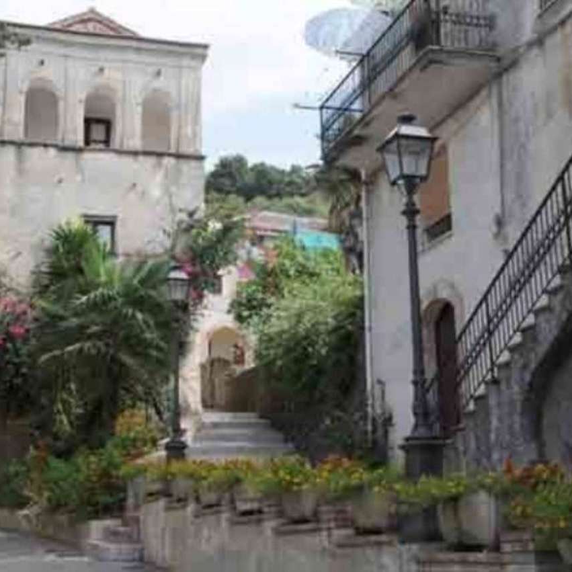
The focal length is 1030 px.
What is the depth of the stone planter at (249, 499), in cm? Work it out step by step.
Endpoints: (244, 483), (243, 515)
True size ~ 30.2 cm
Apparent size = sqrt((244 - 243)**2 + (515 - 483)**2) = 32 px
Depth = focal length * true size / apparent size = 1030 * 30.2 / 32 = 972.1 cm
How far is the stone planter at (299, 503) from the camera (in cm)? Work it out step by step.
Endpoints: (280, 505), (318, 505)
True size ~ 31.1 cm
Apparent size = 318 - 280 = 38 px
Depth = focal length * true size / apparent size = 1030 * 31.1 / 38 = 843.0 cm
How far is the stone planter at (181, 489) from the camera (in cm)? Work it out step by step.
Endpoints: (169, 489), (193, 489)
True size ~ 28.4 cm
Apparent size = 193 - 169 = 24 px
Depth = focal length * true size / apparent size = 1030 * 28.4 / 24 = 1218.8 cm
